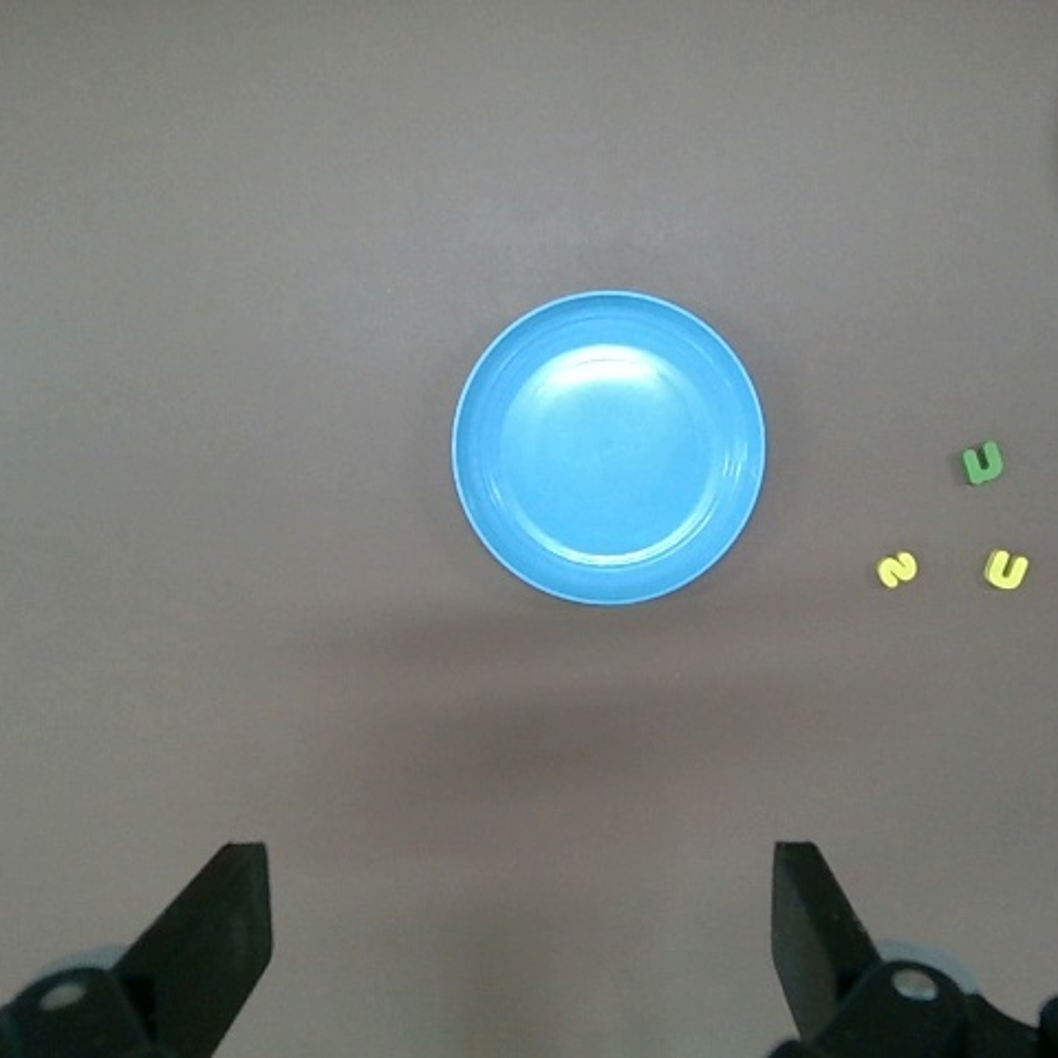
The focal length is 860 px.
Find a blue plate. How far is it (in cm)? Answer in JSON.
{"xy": [607, 424], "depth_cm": 55.4}
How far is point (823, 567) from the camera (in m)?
0.58
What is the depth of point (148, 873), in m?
0.60
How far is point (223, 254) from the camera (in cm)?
54.2
